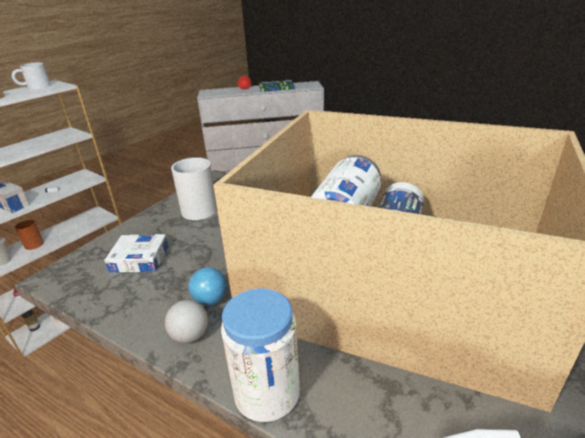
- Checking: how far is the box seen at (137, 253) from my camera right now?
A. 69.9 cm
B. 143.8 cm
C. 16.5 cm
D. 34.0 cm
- A
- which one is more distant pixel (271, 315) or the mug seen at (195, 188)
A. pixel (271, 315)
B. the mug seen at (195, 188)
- B
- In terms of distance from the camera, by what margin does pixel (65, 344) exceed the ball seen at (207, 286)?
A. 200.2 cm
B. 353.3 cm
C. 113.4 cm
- C
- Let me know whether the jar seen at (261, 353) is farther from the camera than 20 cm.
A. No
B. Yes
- B
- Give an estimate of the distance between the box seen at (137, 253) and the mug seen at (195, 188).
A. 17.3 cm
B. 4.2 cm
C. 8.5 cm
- A
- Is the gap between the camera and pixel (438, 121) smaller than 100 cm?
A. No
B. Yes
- B
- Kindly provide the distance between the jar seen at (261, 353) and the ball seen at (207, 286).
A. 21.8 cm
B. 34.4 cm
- A
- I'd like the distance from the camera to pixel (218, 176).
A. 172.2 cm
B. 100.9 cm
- B
